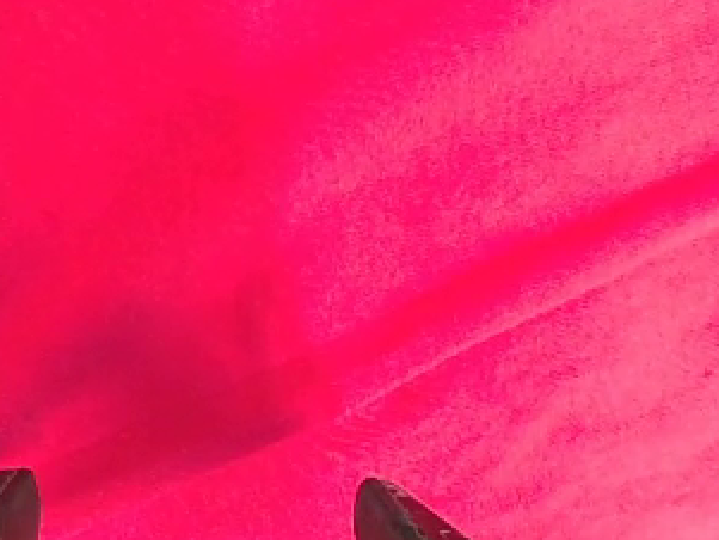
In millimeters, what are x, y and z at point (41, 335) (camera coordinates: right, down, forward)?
(-51, 10, 145)

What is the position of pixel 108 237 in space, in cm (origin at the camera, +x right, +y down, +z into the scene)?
(-3.9, -0.5, 14.3)

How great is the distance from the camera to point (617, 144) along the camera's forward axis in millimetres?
162

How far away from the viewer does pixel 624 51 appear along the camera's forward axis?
157 millimetres

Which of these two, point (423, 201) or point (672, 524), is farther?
point (672, 524)

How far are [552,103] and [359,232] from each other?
3.6cm

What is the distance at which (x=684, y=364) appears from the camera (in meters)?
0.18

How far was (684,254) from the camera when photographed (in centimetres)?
17.3

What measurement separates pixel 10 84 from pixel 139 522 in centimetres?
7.9

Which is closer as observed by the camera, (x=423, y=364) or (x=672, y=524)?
(x=423, y=364)

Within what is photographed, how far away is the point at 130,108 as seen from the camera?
138mm

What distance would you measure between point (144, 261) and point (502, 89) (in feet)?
0.20

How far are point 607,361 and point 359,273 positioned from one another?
0.166ft

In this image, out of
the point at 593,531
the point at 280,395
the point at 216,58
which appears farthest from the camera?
the point at 593,531

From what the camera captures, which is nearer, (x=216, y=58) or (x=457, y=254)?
(x=216, y=58)

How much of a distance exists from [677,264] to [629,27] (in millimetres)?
42

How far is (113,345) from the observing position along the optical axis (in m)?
0.15

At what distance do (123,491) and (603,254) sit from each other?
0.09 m

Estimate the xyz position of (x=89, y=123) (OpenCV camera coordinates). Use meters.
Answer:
(-0.040, -0.022, 0.137)

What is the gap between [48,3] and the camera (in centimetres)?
13.0

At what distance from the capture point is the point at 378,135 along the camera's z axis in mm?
151

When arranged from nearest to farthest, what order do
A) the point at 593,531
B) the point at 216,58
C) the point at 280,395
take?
the point at 216,58, the point at 280,395, the point at 593,531

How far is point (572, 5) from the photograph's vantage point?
0.15 meters
